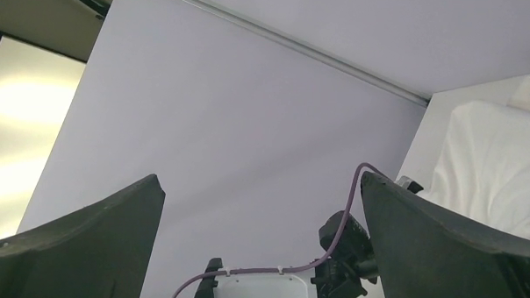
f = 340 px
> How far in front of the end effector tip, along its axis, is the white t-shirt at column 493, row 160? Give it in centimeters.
16.5 cm
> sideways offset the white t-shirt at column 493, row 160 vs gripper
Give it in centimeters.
Right: 28.4 cm
